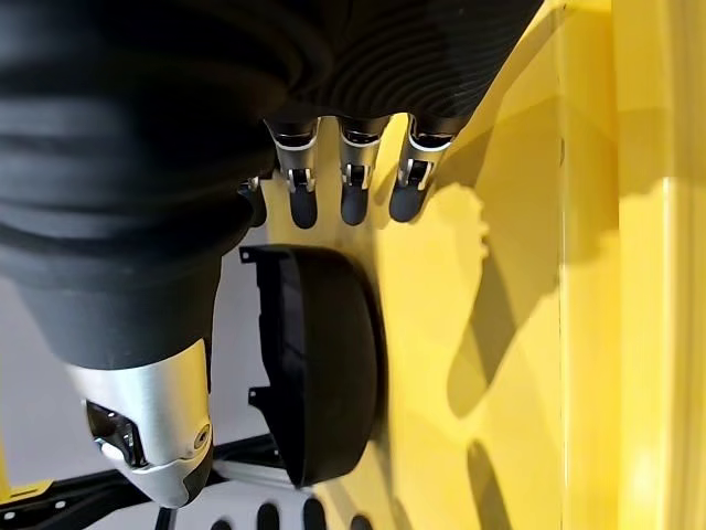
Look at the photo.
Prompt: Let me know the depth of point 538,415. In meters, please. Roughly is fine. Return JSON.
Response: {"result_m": 0.13}

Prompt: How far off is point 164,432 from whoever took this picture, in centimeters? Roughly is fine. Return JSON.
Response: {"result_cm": 8}

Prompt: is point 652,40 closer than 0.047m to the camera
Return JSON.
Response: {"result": false}

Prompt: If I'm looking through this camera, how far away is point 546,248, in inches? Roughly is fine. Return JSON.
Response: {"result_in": 4}

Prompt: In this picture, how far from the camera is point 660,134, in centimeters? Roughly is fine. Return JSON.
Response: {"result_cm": 8}

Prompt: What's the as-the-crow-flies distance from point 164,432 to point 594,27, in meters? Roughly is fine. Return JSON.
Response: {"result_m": 0.15}

